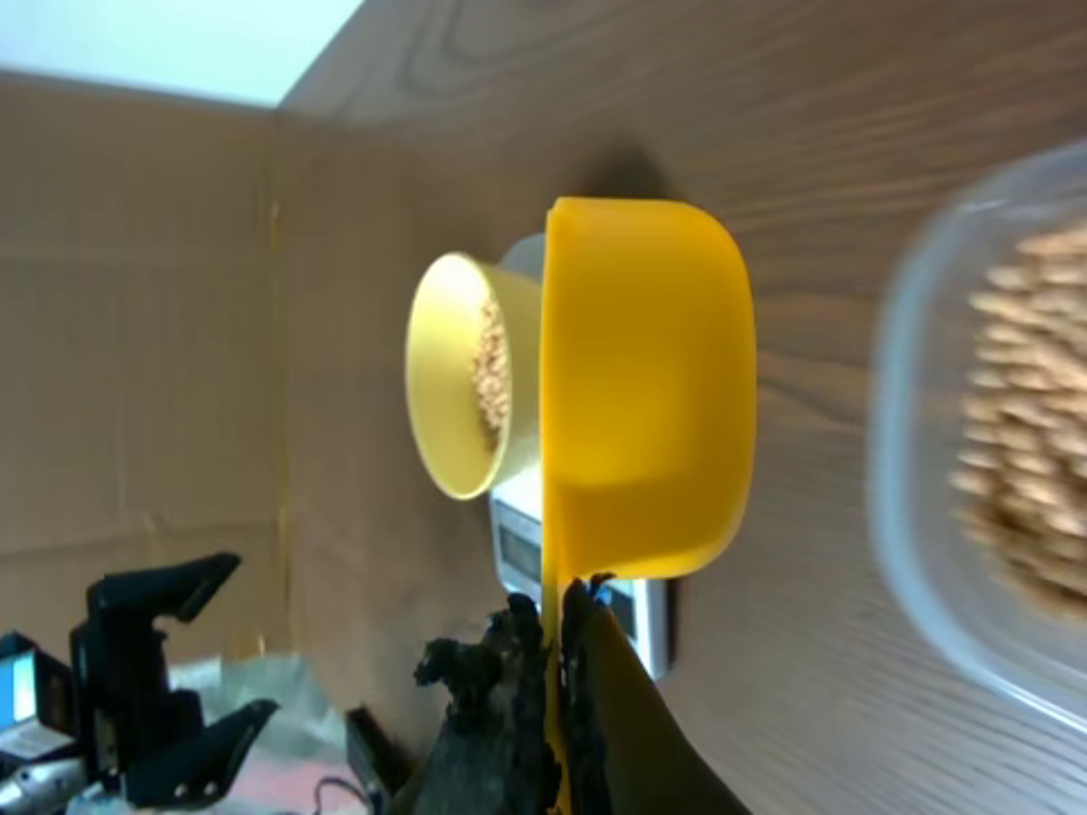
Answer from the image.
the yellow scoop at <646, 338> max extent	6 cm
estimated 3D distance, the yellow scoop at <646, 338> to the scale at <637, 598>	26 cm
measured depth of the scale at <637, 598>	35 cm
